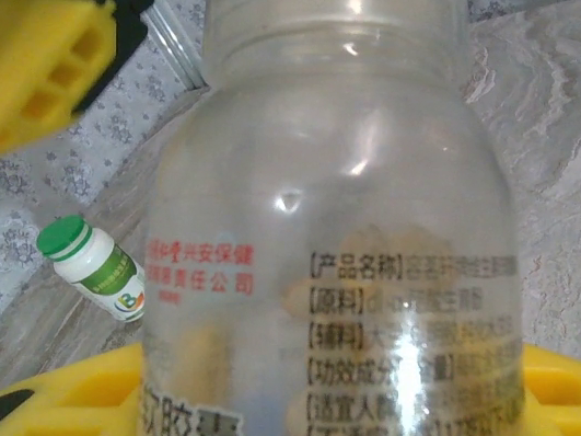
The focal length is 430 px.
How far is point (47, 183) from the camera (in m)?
0.566
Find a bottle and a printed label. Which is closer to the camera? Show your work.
Bottle: pixel (333, 280), depth ~ 4.5 cm
Printed label: pixel (116, 287), depth ~ 37.4 cm
Compare the depths: 4.5 < 37.4
Closer: bottle
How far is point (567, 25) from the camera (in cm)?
48.5
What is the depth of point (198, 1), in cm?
72.1
